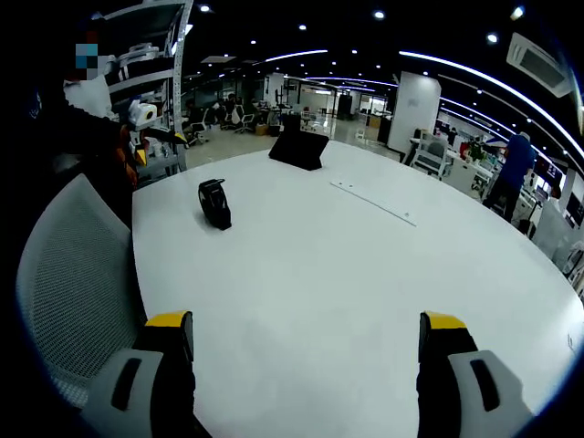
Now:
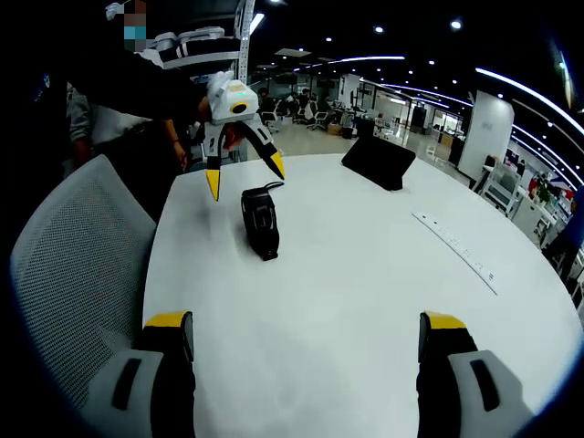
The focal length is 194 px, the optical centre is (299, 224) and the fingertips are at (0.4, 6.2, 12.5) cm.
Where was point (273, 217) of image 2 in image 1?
[224, 197]
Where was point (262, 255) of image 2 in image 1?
[220, 227]
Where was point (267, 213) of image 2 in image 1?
[220, 194]
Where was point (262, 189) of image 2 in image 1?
[212, 180]
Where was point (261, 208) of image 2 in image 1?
[215, 191]
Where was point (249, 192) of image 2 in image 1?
[204, 183]
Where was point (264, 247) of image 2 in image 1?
[220, 222]
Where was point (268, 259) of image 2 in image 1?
[225, 229]
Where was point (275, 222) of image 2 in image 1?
[225, 201]
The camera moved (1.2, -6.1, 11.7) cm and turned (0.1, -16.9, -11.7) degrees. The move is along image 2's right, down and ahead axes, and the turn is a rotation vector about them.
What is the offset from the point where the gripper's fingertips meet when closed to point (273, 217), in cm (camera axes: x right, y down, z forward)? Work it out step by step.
Match in image 1: (224, 197)
Lens distortion: too large to triangulate
Estimated depth ≈ 27.8 cm
Right of the camera = (x - centre x) · depth / focal length = (273 - 299) · 27.8 / 194 = -3.7 cm
Down from the camera = (y - centre y) · depth / focal length = (217 - 224) · 27.8 / 194 = -1.0 cm
From the fingertips = (right, down, depth) - fingertips = (-3.7, -1.0, 27.8) - (0.4, 6.2, 12.5) = (-4.1, -7.2, 15.3) cm
Would closing now pinch that exact spot? no
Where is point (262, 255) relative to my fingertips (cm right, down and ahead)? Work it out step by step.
Match in image 1: (220, 227)
Lens distortion: small
Corrected for the turn = (220, 227) rotated by (-0.1, 16.9, 11.7) degrees = (282, 218)
Disparity in y = 218 - 255 = -37 px
Pixels from centre = 218 - 224 = -6 px
Depth = (focal length · move down - pixels from centre · move ahead) / disparity = (194 · (-6.1) - (-6) · 11.7) / (-37) = (-1183.4 - (-70.2)) / (-37) = -1113.2 / (-37) = 30.1 cm
Right of the camera ≈ -5.8 cm
Down from the camera ≈ 5.0 cm
From the fingertips = (right, down, depth) - fingertips = (-5.8, 5.0, 30.1) - (0.4, 6.2, 12.5) = (-6.2, -1.2, 17.6) cm
Would closing now pinch that exact spot? no
